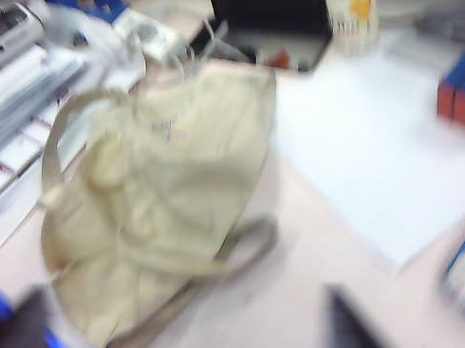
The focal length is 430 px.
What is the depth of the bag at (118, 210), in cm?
52.9
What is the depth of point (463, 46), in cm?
56.5
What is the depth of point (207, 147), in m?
0.523
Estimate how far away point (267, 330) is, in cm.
42.1
